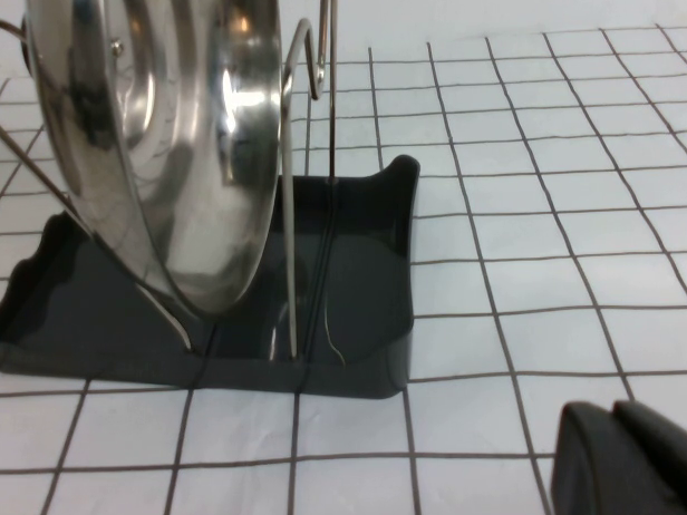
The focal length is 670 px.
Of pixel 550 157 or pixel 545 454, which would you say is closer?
pixel 545 454

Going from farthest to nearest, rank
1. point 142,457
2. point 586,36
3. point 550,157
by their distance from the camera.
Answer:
point 586,36 → point 550,157 → point 142,457

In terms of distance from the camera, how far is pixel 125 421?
0.328 metres

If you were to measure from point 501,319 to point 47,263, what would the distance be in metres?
0.266

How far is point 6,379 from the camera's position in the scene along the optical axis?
0.344 m

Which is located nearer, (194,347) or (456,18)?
(194,347)

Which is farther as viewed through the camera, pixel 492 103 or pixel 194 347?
pixel 492 103

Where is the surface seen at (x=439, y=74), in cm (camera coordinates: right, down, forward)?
(8.1, -15.5, 57.6)

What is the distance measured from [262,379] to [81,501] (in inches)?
3.80

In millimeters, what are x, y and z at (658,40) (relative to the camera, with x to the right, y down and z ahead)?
(283, -195, 620)

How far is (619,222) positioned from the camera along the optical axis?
0.440 metres

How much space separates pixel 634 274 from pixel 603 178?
9.4 cm

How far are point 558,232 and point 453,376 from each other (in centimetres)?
13.8

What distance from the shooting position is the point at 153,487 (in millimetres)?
304

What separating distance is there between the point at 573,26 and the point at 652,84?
0.105m

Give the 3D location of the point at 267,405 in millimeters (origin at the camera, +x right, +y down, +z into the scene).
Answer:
(-38, 74, 335)

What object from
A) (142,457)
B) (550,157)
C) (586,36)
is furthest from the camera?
(586,36)

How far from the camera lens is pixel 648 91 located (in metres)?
0.557

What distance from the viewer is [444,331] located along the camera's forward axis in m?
0.371

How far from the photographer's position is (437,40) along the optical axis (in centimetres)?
61.5

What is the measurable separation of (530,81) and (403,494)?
1.268 ft

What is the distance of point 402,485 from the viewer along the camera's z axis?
1.003 ft

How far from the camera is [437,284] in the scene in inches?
15.68
